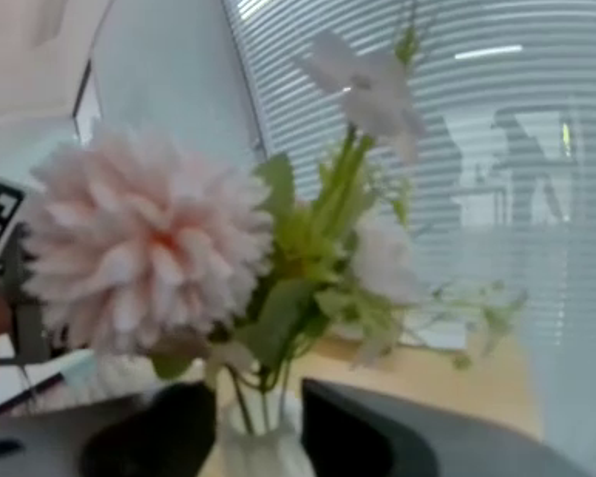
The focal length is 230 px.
- From where the camera sits, does the point at x=64, y=101 lie nearer than the point at x=308, y=192? (yes/no)
= no
- How much more distant than the point at x=440, y=195 is the point at x=70, y=125 (centimeters)?
= 103.2
- Camera distance of the point at x=445, y=290 (centimeters)?
= 45.8
- the point at x=93, y=374 further from lens than the point at x=159, y=76
(yes/no)
= yes
